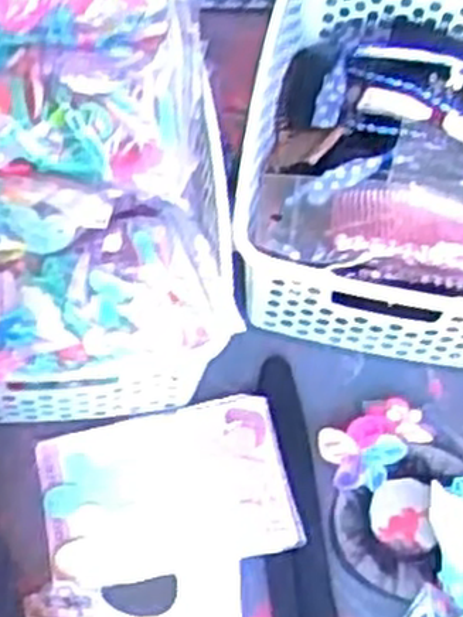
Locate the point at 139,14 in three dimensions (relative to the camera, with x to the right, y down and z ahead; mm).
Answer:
(-49, -155, 554)

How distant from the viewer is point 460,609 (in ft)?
1.839

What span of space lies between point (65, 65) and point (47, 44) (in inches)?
0.60

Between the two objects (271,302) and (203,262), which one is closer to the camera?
(203,262)

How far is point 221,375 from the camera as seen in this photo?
655 mm

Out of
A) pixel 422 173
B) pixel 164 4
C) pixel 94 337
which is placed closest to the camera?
pixel 94 337

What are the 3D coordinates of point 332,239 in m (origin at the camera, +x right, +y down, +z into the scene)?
(0.060, -0.041, 0.633)

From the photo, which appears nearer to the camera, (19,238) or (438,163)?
(19,238)

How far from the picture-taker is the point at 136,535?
1.912 feet

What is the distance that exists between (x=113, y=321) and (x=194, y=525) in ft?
0.441

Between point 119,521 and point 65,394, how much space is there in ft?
0.261

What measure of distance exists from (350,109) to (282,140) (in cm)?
5.0

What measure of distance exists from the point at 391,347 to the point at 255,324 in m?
0.084

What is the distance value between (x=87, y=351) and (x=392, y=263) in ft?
0.684

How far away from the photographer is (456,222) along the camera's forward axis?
663 millimetres

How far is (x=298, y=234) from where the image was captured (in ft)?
2.102

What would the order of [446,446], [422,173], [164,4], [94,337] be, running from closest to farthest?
[94,337]
[164,4]
[446,446]
[422,173]

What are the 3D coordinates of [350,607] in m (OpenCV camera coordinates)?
(0.067, 0.169, 0.585)

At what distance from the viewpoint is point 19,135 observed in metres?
0.524

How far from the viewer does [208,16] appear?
0.803 metres

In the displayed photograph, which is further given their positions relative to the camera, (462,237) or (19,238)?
(462,237)

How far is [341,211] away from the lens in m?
0.649

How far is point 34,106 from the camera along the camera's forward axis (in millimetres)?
539
